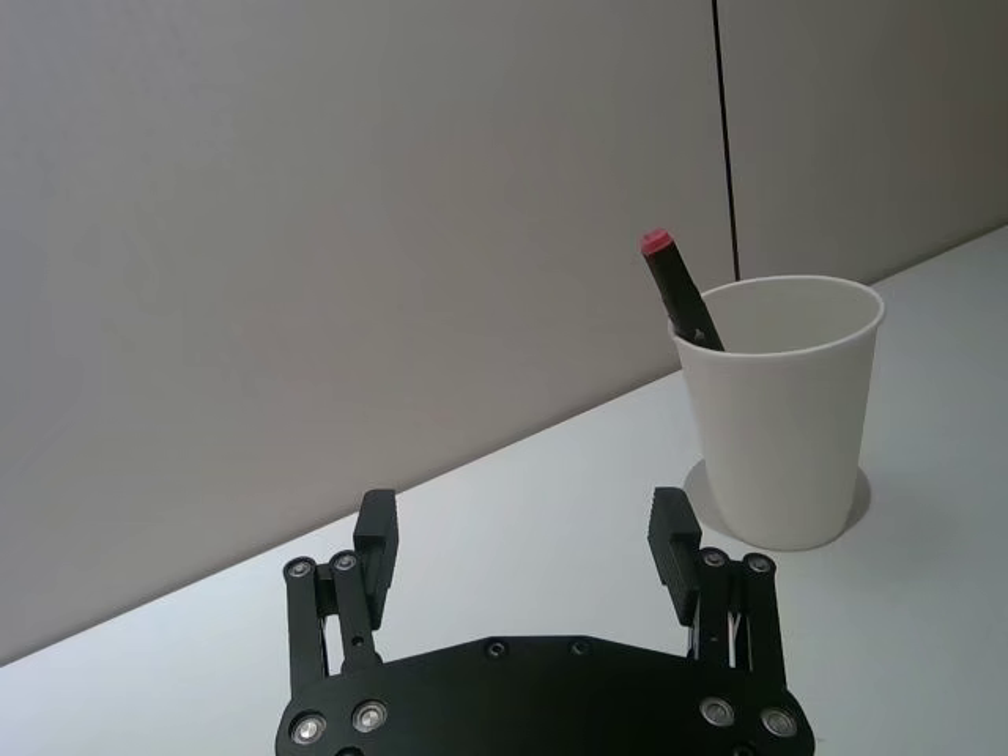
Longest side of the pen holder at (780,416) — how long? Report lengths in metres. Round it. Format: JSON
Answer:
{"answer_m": 0.13}
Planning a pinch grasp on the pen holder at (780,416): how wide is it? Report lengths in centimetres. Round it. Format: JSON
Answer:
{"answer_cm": 7}
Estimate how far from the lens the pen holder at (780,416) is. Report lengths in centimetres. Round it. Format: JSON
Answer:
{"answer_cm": 25}
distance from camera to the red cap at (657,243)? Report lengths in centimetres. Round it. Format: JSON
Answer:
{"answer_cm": 25}
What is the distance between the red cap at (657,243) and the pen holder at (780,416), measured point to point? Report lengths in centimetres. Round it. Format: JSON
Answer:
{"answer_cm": 9}
